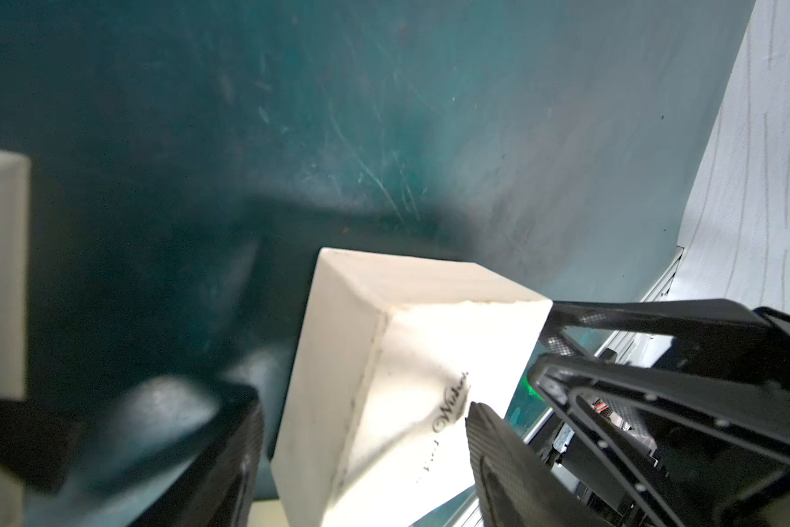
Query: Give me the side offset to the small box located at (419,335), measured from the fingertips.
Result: Right 1.2 centimeters.
